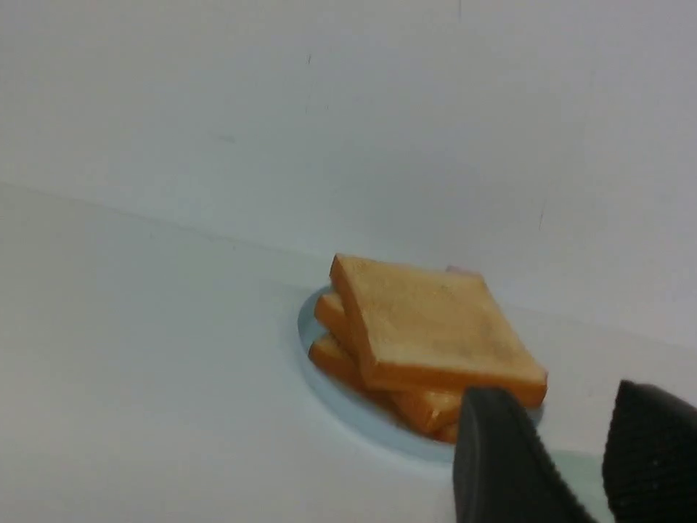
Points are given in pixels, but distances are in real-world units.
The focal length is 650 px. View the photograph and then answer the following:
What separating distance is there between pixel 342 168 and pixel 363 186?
0.025 m

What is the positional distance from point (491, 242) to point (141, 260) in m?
0.309

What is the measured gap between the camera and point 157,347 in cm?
42.4

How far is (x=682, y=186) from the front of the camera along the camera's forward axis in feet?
1.942

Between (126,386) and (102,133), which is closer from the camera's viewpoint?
(126,386)

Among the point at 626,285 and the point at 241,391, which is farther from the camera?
the point at 626,285

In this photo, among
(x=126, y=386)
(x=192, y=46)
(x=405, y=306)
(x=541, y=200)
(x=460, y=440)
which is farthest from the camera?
(x=541, y=200)

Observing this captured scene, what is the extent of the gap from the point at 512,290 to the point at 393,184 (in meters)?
0.160

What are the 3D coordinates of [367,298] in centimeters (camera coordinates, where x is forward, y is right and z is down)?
(43.8, 1.2, 2.5)

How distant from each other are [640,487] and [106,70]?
0.499 metres

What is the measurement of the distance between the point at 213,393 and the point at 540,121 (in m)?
0.346

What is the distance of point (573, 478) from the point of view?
43.2 centimetres

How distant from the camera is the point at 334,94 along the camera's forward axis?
529 mm

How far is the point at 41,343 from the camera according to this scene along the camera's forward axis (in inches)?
15.40

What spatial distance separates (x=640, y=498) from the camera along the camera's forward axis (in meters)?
0.108

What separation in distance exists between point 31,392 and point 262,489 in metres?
0.139

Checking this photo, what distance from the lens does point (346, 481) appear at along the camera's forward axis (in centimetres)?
37.4

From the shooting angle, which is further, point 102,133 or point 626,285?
point 626,285

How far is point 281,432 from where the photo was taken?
0.392m

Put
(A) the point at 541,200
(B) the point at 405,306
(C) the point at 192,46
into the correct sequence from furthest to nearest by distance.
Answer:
(A) the point at 541,200 → (C) the point at 192,46 → (B) the point at 405,306

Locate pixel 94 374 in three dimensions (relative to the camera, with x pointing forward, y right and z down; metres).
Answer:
(0.383, -0.152, 0.067)

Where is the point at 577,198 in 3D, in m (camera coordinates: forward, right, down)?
(0.590, 0.200, -0.055)

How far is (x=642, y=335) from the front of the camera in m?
0.664
